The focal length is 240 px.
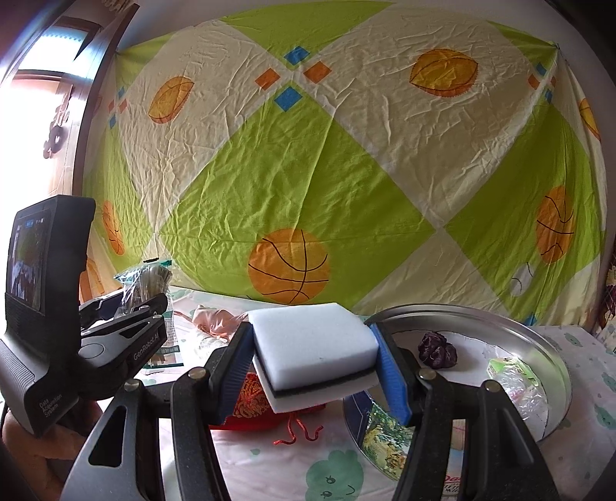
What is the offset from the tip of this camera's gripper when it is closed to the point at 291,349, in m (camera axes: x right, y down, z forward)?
(-0.010, 0.000, -0.031)

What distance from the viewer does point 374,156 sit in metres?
0.327

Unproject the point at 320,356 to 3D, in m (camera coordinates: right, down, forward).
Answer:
(0.004, 0.039, 0.096)

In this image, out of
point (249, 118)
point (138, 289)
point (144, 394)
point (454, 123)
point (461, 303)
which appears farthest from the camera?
point (461, 303)

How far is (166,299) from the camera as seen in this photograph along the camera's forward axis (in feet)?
0.652

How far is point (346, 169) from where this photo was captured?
1.120ft

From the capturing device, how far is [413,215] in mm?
344

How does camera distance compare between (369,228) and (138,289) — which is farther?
(369,228)

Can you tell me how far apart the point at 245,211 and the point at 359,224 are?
194mm

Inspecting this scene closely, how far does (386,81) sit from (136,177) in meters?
0.571

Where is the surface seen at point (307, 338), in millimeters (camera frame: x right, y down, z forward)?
(-2, 34, 106)

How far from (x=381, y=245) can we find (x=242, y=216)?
241mm

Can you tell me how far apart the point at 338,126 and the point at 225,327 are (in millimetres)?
342

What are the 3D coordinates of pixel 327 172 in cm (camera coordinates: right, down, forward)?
(2.5, -14.5, 34.8)

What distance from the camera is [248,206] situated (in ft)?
1.271

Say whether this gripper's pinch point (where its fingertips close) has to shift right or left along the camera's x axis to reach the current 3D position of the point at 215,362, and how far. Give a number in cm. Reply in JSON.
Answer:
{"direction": "left", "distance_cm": 4.0}

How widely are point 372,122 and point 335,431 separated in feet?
1.340

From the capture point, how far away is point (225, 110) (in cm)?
35.2

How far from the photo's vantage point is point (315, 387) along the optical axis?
0.095m

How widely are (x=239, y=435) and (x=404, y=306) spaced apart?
0.262 m

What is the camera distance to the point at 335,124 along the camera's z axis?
0.325m

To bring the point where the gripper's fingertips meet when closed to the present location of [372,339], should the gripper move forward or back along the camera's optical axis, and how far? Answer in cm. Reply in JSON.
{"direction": "back", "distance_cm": 2.3}

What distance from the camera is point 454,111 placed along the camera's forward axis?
0.277 metres

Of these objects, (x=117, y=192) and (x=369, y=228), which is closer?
(x=369, y=228)

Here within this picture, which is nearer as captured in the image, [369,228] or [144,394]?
[144,394]

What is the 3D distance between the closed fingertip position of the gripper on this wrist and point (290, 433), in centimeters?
12.7

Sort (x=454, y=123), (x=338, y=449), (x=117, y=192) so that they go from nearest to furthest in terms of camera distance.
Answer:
1. (x=338, y=449)
2. (x=454, y=123)
3. (x=117, y=192)
